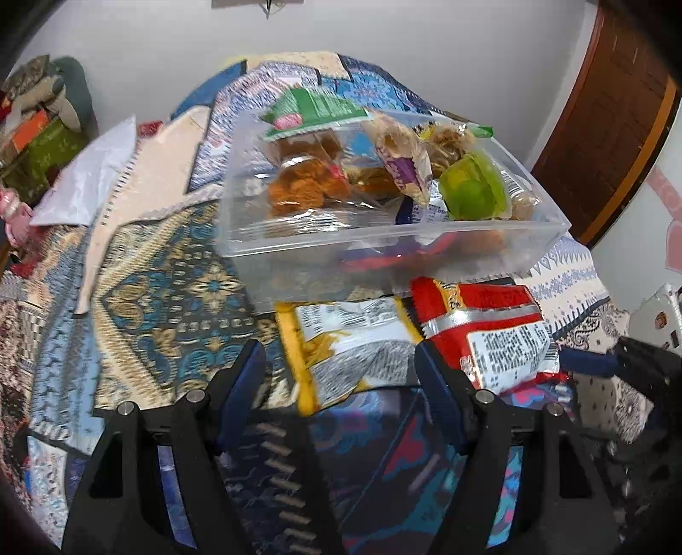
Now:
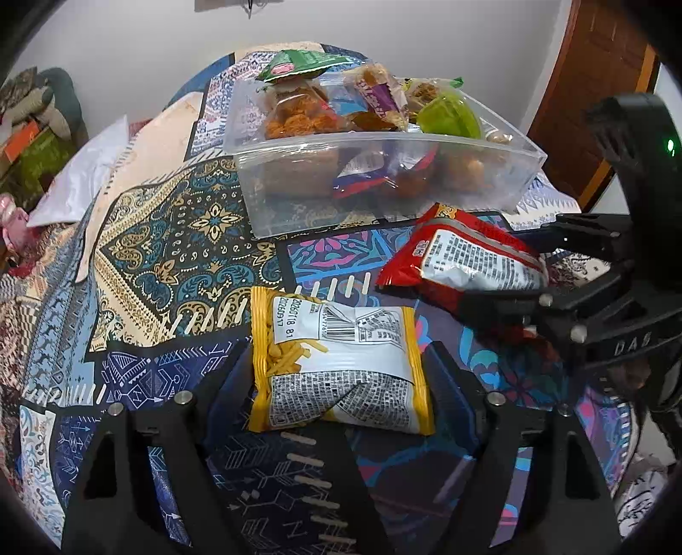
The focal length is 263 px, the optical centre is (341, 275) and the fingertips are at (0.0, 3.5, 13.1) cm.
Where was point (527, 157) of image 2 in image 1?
[551, 229]
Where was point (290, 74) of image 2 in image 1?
[296, 132]
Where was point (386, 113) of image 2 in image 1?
[406, 185]
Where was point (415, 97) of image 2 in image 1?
[438, 144]
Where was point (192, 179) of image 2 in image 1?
[192, 226]
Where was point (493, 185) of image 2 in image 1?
[511, 249]
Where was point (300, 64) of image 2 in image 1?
[309, 116]
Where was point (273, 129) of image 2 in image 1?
[277, 195]
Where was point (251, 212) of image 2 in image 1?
[251, 282]
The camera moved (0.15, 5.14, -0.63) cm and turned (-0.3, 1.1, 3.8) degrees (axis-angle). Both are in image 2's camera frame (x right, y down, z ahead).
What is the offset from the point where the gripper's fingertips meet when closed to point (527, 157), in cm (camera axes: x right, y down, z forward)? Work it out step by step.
Same point in image 1: (551, 229)
Lens distortion: too large to triangulate
Depth ≈ 16.1 cm
Right of the camera ≈ 15.5 cm
Down from the camera ≈ -9.8 cm
From the fingertips = (right, down, depth) − fingertips = (15.5, -9.8, 16.1) − (0.0, 3.5, 13.1) = (15.5, -13.3, 3.0) cm
Would the fingertips close on that exact spot? no
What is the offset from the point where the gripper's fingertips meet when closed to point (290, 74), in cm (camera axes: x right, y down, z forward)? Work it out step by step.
Same point in image 1: (296, 132)
Lens distortion: too large to triangulate
Depth ≈ 12.6 cm
Right of the camera ≈ -3.2 cm
Down from the camera ≈ -12.5 cm
From the fingertips = (right, down, depth) − fingertips = (-3.2, -12.5, 12.6) − (0.0, 3.5, 13.1) = (-3.2, -16.0, -0.5) cm
Would the fingertips close on that exact spot? no
